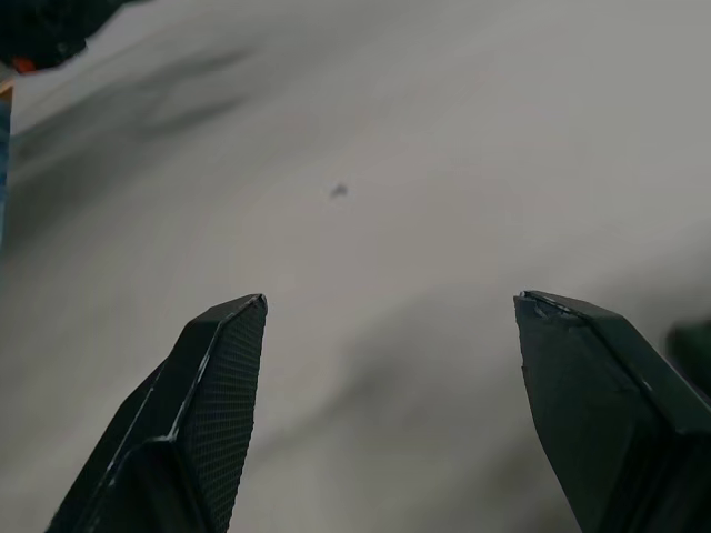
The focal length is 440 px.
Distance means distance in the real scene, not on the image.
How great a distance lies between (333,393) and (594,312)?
8.5 cm

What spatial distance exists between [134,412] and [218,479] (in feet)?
0.06

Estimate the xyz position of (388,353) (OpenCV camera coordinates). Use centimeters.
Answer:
(1.2, 2.8, 14.1)

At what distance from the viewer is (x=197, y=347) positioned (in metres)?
0.07

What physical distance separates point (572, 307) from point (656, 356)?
1.7cm

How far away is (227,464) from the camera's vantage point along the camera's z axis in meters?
0.07

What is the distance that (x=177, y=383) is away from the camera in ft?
0.21

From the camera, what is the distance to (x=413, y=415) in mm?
123

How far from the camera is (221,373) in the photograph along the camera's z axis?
0.234 ft

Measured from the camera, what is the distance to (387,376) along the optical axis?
0.14m

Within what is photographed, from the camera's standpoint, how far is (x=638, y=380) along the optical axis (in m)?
0.06

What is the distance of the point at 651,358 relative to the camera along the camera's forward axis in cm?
6.5

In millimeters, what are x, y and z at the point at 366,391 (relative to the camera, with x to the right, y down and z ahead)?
(5, 39, 136)

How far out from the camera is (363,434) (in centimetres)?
12.6

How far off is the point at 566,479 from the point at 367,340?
8.1 centimetres

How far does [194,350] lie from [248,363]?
1.9 centimetres

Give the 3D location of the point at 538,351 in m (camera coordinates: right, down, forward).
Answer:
(0.038, 0.017, 0.087)
